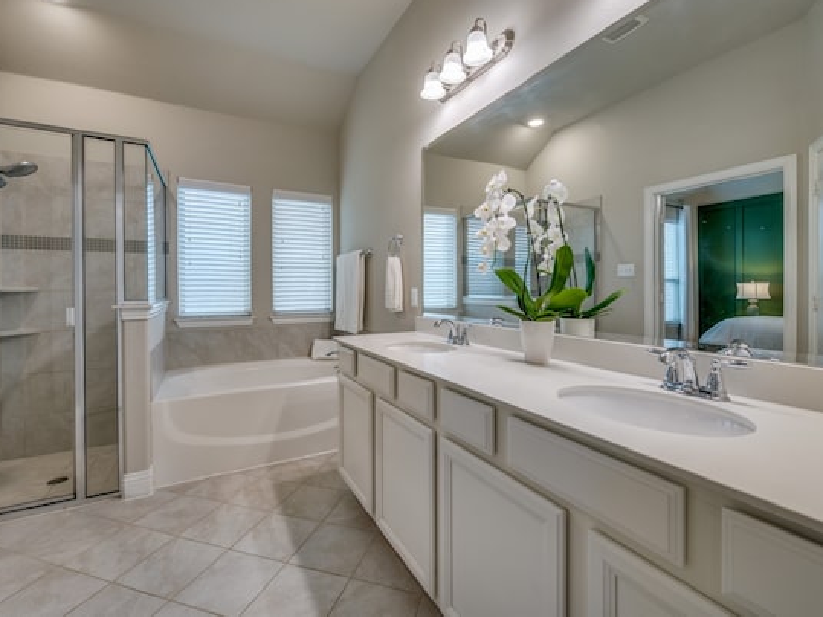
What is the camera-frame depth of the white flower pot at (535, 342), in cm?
138.5
